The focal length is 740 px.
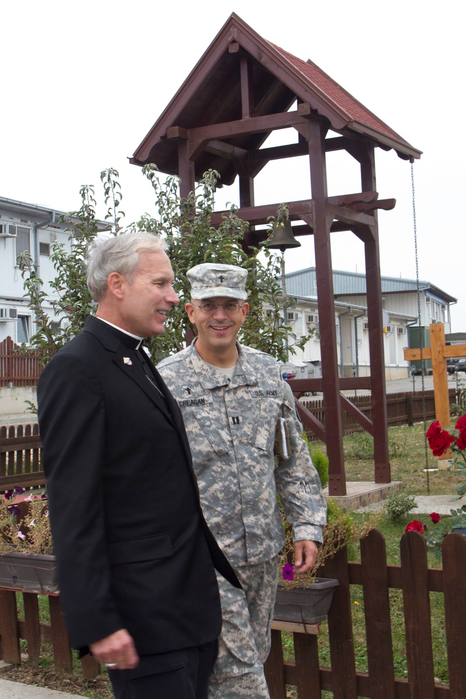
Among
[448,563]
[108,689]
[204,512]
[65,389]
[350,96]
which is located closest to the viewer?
[65,389]

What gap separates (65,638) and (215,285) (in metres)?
2.51

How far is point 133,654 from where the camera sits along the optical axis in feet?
6.53

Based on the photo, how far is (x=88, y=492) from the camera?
6.59 feet

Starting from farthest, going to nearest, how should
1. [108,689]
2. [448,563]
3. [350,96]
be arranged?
1. [350,96]
2. [108,689]
3. [448,563]

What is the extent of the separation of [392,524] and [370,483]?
1.94 m

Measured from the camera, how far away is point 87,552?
1.96 metres

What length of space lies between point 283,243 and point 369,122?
2.03 meters

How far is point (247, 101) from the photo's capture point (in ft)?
26.0

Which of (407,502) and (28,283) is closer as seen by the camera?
(28,283)

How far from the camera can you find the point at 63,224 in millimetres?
34438

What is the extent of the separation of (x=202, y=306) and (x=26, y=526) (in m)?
2.22

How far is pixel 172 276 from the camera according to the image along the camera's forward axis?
2457 millimetres

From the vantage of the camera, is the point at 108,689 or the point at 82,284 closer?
the point at 108,689

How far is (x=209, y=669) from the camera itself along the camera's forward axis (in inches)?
94.0

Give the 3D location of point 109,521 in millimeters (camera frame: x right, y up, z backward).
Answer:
(-351, -491, -2105)

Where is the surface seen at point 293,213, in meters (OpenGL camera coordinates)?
(0.65, 1.46, -7.91)

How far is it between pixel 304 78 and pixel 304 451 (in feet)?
18.3

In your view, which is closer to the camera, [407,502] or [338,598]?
[338,598]

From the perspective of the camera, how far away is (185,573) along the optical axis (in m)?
2.21

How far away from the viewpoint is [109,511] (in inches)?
83.1

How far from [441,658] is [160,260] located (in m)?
3.14

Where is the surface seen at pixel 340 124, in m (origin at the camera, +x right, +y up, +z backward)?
(1.09, 2.28, -7.46)
